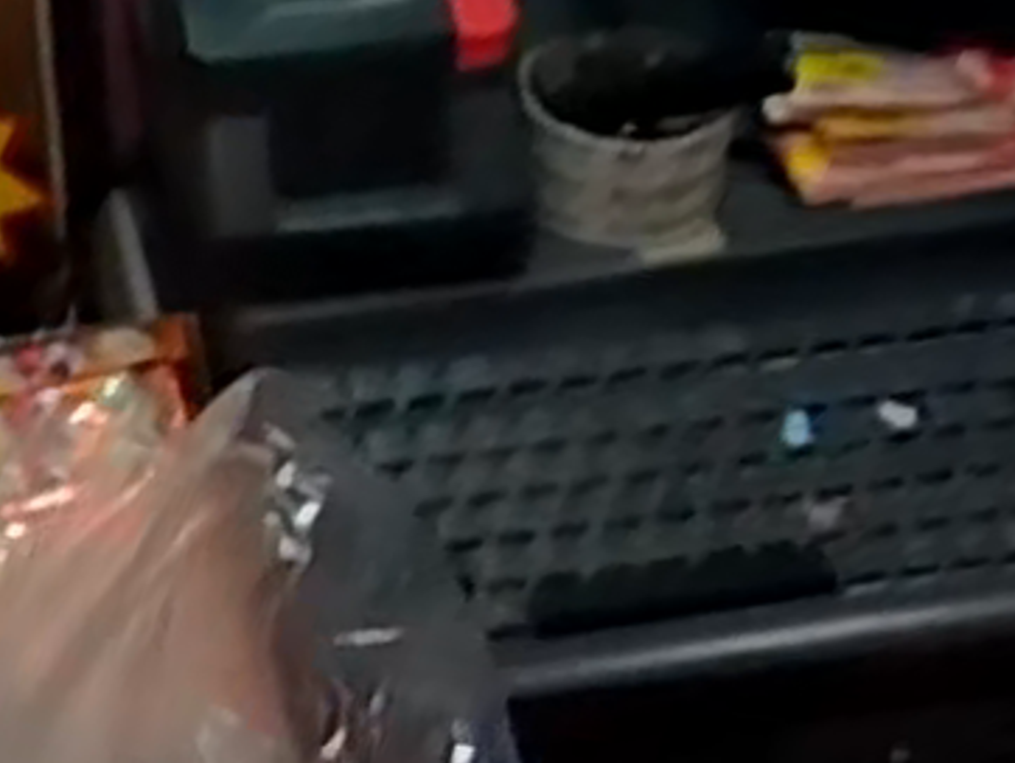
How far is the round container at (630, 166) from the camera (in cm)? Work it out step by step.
Edges: (644, 28), (644, 261)
Physical span ≈ 8.8 cm
Span in pixels = 261 - 28 = 233 px
Focal length ≈ 2110 px
Distance = focal length × physical span / span in pixels = 2110 × 8.8 / 233 = 79.7 cm
